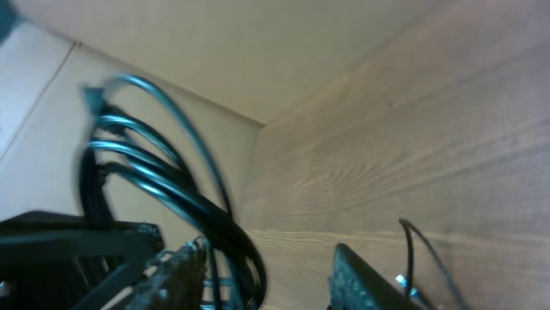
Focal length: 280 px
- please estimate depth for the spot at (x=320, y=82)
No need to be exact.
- 73 centimeters.
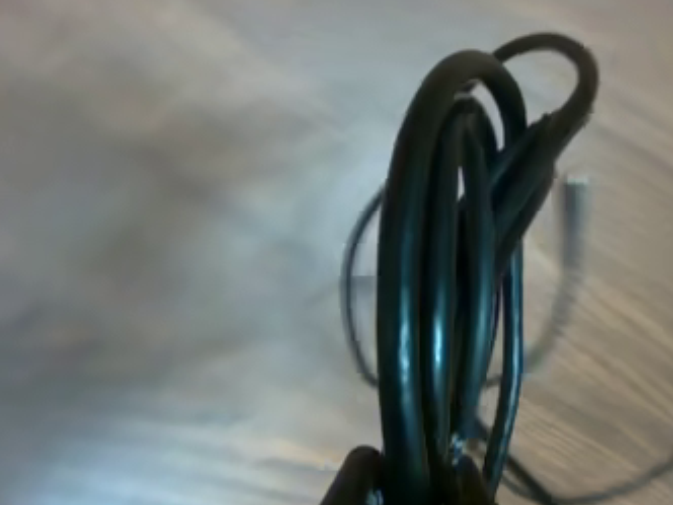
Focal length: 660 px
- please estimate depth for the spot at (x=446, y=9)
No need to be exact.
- 35 centimeters.
